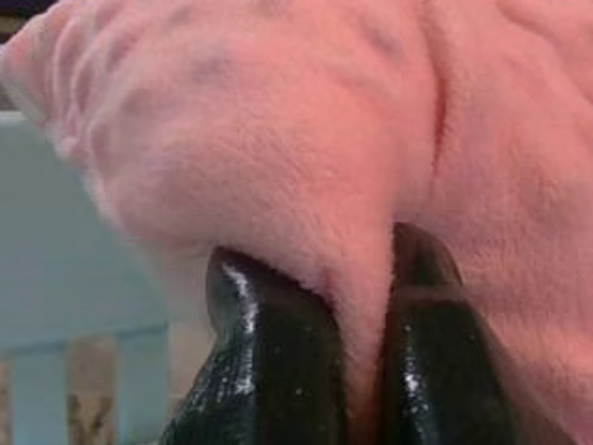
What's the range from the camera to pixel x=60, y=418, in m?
Around 0.605 meters
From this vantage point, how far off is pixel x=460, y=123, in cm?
Around 11.0 centimeters
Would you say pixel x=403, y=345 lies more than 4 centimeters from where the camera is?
Yes
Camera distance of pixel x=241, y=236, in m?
Around 0.083 meters
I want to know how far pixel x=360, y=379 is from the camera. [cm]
Around 7.2 centimeters
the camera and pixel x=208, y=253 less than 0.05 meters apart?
No
